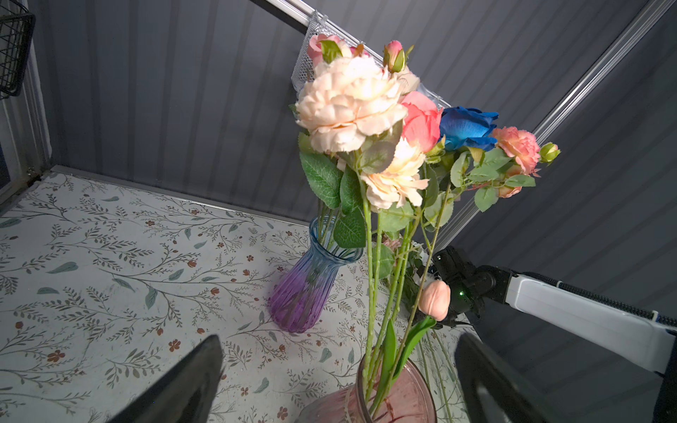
Query: If the pink vase located at (x=407, y=406) and the purple vase located at (x=304, y=287) swapped places, which way would the pink vase located at (x=407, y=406) have to move across the image, left or right?
Result: Left.
Query: If the purple vase located at (x=304, y=287) tows the pink vase located at (x=407, y=406) behind it, which way is the pair heading in the image, right or left?
Result: Left.
